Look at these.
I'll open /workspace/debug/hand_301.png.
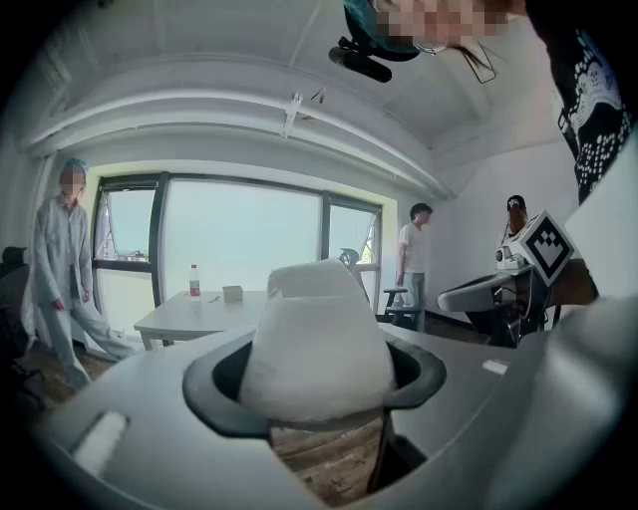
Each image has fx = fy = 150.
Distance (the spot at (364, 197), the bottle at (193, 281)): 1.9 m
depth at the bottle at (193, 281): 0.7 m
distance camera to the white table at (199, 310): 0.6 m
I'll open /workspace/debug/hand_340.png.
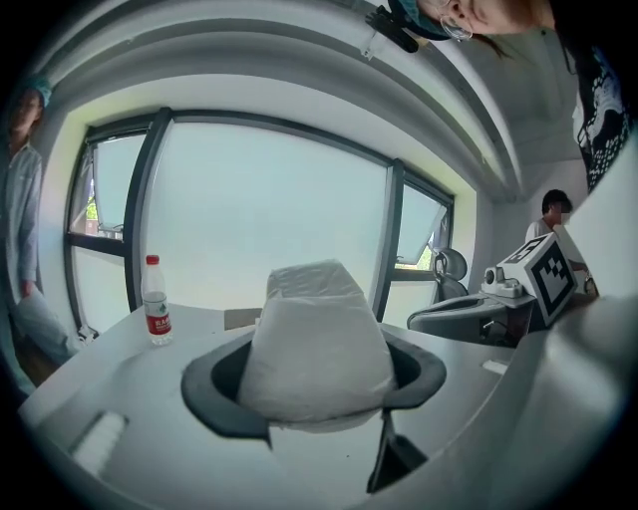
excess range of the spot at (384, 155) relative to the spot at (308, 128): 0.2 m
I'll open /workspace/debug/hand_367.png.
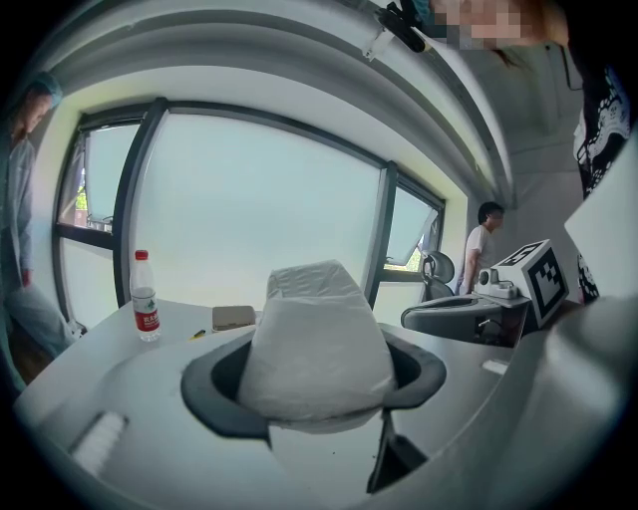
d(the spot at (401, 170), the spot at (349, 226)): 0.7 m
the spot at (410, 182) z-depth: 1.1 m
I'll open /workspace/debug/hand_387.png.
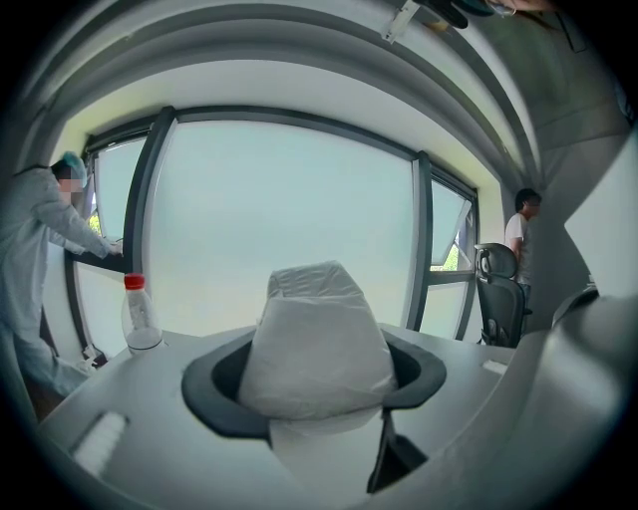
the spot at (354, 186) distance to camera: 0.8 m
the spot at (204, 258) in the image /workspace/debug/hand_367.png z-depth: 0.7 m
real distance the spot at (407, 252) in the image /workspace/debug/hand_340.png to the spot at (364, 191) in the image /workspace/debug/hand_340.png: 0.9 m
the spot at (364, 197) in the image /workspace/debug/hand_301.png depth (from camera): 1.8 m
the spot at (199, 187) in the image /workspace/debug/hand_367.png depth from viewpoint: 0.7 m
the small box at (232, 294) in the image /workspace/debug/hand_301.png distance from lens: 0.9 m
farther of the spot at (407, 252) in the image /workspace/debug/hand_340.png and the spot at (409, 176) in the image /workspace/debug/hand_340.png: the spot at (407, 252) in the image /workspace/debug/hand_340.png
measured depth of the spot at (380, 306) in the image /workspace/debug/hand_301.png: 2.0 m
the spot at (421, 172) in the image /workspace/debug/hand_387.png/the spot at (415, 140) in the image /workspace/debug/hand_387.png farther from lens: the spot at (421, 172) in the image /workspace/debug/hand_387.png
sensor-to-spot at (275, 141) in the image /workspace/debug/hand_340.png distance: 0.8 m
